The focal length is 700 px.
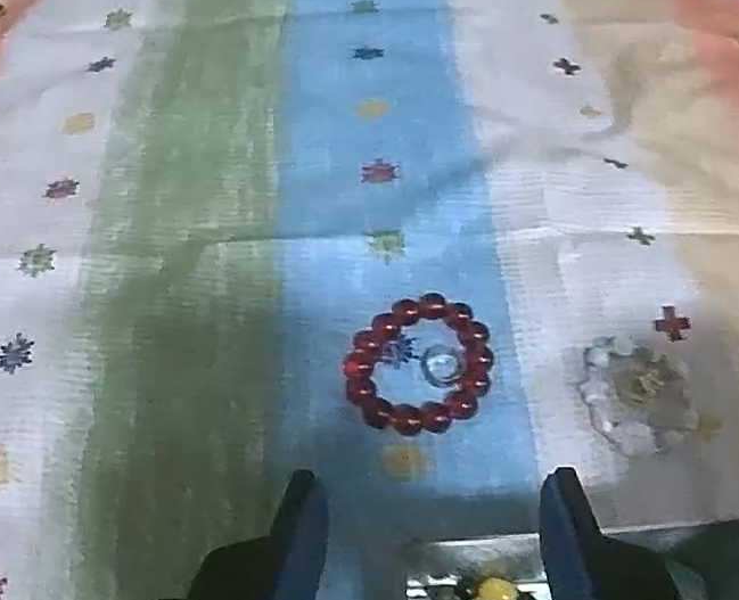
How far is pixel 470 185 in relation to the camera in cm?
38.8

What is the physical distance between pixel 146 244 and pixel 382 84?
18.7cm

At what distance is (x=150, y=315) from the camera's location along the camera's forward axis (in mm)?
332

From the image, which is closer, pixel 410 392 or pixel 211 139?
pixel 410 392

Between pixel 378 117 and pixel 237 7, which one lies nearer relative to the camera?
pixel 378 117

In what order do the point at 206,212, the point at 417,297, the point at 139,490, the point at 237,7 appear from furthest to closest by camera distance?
the point at 237,7, the point at 206,212, the point at 417,297, the point at 139,490

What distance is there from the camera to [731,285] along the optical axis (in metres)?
0.351

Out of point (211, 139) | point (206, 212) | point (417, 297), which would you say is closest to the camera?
point (417, 297)

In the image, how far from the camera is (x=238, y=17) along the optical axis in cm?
48.4

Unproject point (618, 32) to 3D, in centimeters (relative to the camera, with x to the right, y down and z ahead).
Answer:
(19.1, -21.2, 49.6)

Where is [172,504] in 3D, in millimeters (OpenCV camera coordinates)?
(-83, 84, 274)

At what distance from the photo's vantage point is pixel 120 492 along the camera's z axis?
0.276 metres

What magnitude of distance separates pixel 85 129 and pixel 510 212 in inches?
10.55

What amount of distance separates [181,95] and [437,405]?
266 mm

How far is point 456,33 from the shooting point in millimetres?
480

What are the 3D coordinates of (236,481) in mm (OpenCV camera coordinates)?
(-57, 75, 284)

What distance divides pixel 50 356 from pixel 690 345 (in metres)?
0.317

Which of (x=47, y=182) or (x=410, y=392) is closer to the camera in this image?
(x=410, y=392)

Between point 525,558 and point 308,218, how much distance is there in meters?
0.215

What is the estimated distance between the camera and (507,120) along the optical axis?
424mm

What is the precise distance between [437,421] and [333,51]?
0.918ft

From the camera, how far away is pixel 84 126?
0.414 meters

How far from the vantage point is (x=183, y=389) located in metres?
0.308
